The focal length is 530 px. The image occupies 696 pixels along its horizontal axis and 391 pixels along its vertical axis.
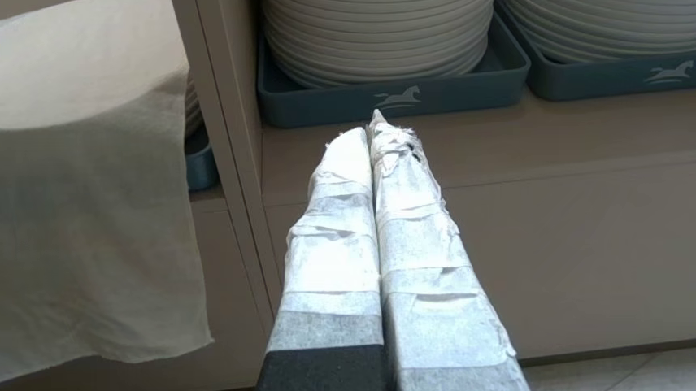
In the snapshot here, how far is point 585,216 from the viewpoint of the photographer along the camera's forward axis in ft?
1.674

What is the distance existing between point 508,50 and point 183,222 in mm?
355

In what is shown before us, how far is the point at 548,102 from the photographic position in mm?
514

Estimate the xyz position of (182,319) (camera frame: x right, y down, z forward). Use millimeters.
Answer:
(-160, 119, 503)

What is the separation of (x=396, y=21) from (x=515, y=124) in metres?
0.150

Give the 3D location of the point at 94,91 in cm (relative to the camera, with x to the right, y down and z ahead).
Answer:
(-21.4, -8.8, 42.6)

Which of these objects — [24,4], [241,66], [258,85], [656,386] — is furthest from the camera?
[656,386]

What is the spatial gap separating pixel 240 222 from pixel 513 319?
0.358m

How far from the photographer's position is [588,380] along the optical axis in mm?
730

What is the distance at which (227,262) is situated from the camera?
0.500 m

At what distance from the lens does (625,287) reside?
2.004ft

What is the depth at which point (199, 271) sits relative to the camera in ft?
1.597

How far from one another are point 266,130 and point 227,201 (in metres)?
0.095

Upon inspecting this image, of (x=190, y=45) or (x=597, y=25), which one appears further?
(x=597, y=25)

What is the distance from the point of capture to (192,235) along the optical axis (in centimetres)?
45.8

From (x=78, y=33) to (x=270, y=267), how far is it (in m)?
0.302

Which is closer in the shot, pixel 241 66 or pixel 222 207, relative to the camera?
pixel 241 66

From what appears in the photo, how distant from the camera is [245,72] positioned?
417mm

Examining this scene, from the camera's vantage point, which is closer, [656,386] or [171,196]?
[171,196]

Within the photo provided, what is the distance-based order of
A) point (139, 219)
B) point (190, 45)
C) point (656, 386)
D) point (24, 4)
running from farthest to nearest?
point (656, 386), point (24, 4), point (139, 219), point (190, 45)

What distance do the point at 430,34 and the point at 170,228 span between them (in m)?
0.284

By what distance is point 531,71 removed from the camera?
0.516 meters

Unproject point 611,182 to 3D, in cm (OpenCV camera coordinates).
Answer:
(23.8, -1.2, 48.1)
